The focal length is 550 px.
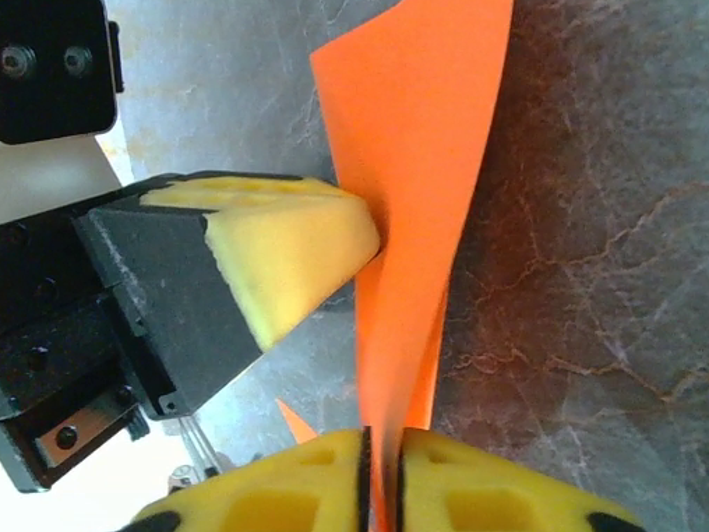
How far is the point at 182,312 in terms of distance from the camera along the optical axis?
0.448ft

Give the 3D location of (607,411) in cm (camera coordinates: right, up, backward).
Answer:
(4.4, -2.5, -9.4)

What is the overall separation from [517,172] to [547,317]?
0.091 feet

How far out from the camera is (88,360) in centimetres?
15.0

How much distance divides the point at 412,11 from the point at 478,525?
0.095 m

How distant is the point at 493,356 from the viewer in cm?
11.9

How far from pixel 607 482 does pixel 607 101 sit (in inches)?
2.63

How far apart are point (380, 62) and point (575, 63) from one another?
0.052 m

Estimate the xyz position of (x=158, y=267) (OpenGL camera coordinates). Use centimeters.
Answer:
(-4.8, 0.0, -13.5)

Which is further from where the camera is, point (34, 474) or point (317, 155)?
point (317, 155)

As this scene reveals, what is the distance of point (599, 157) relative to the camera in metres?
0.083

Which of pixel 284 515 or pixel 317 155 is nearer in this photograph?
pixel 284 515

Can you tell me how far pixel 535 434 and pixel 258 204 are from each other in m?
0.082

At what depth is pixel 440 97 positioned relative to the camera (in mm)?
107

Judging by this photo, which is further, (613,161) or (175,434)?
(175,434)

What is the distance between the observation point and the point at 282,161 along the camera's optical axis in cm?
20.5

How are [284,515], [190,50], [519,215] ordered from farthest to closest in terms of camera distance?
[190,50] → [519,215] → [284,515]

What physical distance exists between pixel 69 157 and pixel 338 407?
12.6 centimetres

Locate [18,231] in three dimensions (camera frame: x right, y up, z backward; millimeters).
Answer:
(-84, 9, -139)

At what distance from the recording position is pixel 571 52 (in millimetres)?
83

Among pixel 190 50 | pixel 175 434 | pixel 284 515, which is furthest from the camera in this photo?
pixel 175 434

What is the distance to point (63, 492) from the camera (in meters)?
0.706

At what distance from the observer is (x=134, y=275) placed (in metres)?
0.139
